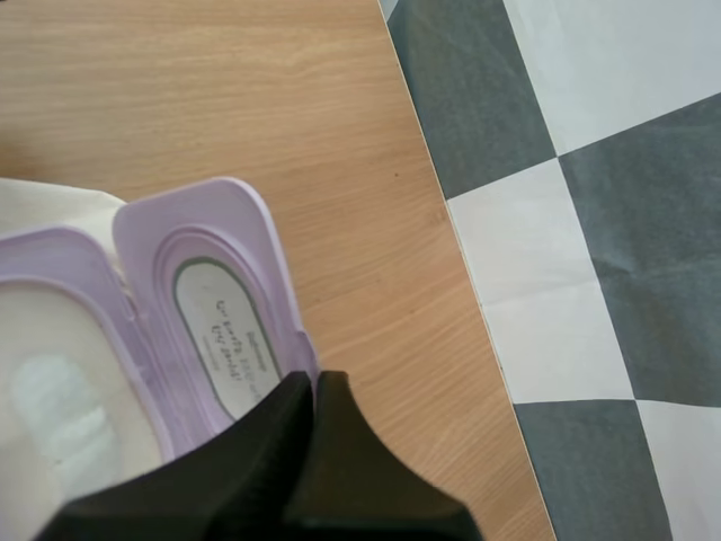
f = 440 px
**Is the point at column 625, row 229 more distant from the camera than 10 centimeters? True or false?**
True

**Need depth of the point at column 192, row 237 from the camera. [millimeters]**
About 134 millimeters.

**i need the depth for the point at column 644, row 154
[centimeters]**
The depth is 22.9 centimeters.

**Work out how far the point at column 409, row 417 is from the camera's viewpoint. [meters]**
0.243 meters, roughly.

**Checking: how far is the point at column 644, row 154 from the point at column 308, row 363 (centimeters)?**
Looks like 21.4 centimeters.

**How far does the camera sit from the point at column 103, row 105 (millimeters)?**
About 184 millimeters.

